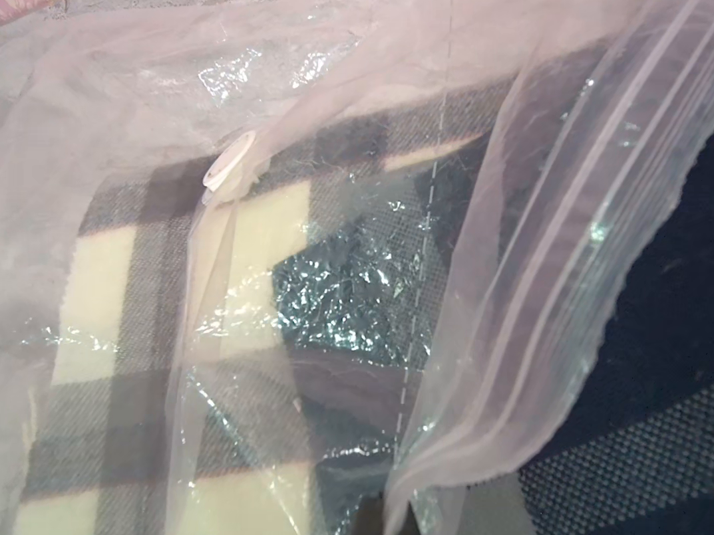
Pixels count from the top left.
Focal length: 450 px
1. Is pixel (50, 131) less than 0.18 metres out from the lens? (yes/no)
No
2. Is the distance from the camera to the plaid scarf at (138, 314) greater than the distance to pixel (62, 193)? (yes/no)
No
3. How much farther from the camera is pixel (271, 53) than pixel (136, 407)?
Around 0.06 metres
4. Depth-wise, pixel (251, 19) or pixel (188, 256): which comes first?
Pixel (188, 256)
